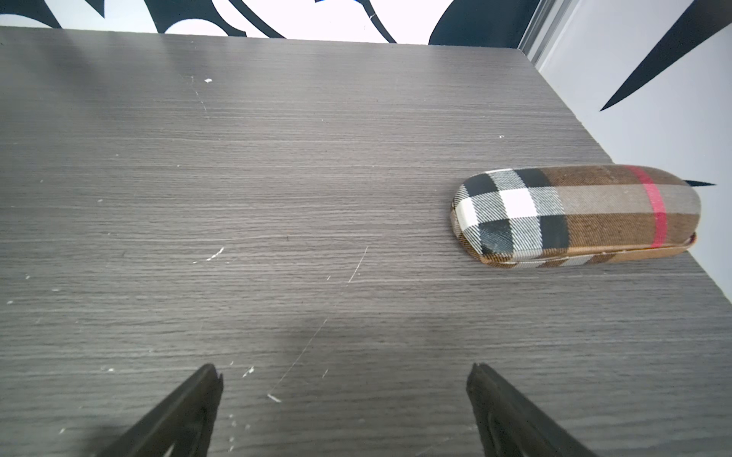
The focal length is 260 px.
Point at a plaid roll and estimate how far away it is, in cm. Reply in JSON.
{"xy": [550, 216], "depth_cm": 14.8}
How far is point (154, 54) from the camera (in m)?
0.316
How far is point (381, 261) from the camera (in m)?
0.163
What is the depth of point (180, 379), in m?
0.123
